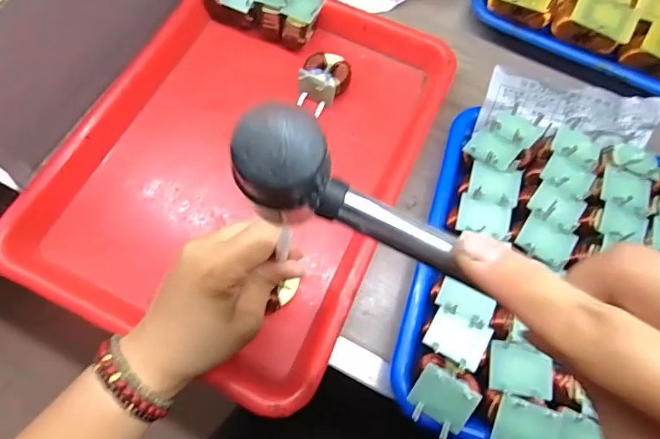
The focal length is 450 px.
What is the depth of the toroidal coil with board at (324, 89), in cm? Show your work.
Edges: (318, 52), (318, 118)
Real size ~ 5.8 cm
Size in pixels = 118 - 52 = 66 px
Depth = focal length * real size / size in pixels = 450 * 5.8 / 66 = 39.5 cm
